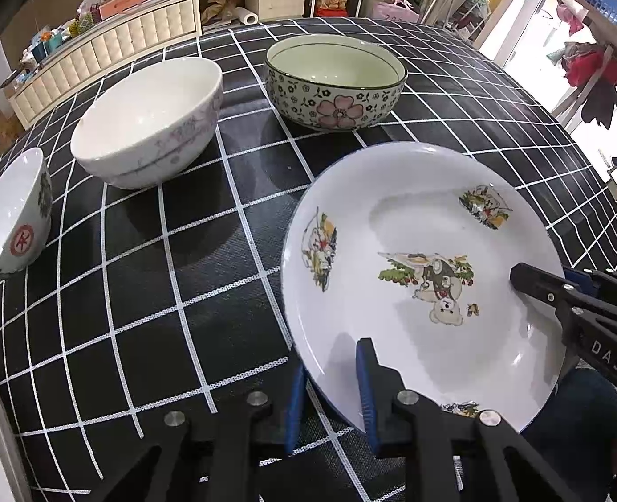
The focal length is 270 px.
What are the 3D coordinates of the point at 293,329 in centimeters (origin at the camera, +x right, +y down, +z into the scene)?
(-0.6, 3.0, 10.0)

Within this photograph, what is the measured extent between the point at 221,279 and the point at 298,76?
0.566 ft

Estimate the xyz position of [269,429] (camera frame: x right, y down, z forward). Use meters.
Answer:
(-0.012, 0.049, 0.063)

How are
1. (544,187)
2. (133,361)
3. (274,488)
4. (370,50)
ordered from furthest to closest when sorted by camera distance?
1. (544,187)
2. (370,50)
3. (133,361)
4. (274,488)

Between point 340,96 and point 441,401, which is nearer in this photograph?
point 441,401

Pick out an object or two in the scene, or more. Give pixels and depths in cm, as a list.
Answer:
- black checked table [148, 286]: 13.8 cm
- flower-patterned bowl [335, 86]: 13.8 cm
- white plate [415, 241]: 15.1 cm
- plain white bowl [148, 113]: 16.7 cm

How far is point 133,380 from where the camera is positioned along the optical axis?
0.378 feet

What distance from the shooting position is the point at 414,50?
0.304m

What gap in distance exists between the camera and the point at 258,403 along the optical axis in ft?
0.231

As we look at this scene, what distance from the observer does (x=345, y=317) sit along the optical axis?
128 millimetres

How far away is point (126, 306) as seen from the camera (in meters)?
0.132

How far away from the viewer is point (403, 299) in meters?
0.136

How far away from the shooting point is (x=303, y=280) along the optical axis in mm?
115

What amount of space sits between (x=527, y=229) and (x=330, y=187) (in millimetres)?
134

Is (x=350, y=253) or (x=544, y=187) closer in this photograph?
(x=350, y=253)

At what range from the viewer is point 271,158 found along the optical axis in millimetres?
181

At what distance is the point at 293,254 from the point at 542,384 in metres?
0.150

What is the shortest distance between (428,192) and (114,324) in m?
0.208
